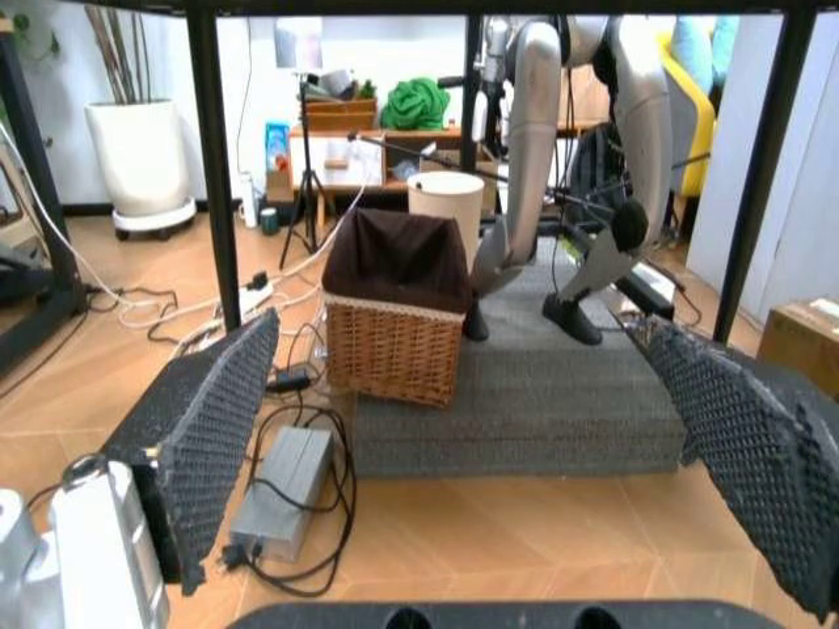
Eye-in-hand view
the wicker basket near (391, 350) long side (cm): 29
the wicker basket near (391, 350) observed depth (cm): 93
